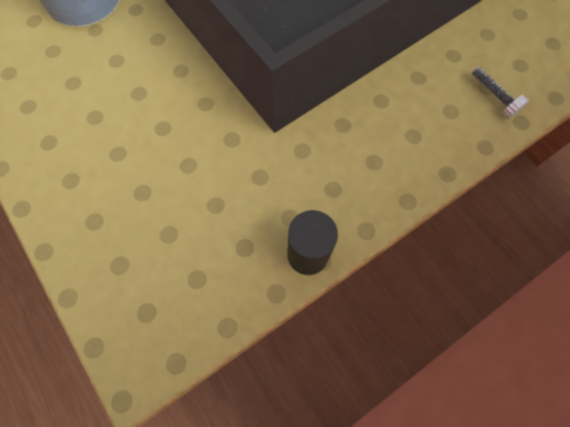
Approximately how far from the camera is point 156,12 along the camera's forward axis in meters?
0.366

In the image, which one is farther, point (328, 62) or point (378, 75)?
point (378, 75)

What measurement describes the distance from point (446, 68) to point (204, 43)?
20.3 cm

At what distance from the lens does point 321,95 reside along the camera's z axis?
324mm

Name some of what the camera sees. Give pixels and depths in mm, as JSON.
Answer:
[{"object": "bolt", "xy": [500, 93], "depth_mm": 325}]

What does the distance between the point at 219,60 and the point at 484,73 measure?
212mm

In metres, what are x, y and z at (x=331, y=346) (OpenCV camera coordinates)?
(0.119, 0.338, 1.054)

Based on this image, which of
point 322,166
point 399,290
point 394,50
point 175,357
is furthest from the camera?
point 399,290

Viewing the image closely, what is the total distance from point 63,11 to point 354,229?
29.3 centimetres

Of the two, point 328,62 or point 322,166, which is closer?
point 328,62

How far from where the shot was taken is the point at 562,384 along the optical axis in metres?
0.505

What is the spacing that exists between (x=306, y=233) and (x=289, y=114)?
0.373 ft

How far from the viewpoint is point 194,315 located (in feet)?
0.918

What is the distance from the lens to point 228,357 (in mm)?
272

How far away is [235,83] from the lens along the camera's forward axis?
13.19 inches

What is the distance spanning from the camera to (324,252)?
0.241m

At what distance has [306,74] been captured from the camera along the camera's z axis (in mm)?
284

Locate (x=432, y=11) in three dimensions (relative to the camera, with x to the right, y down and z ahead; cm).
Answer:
(11.6, -15.9, 32.6)
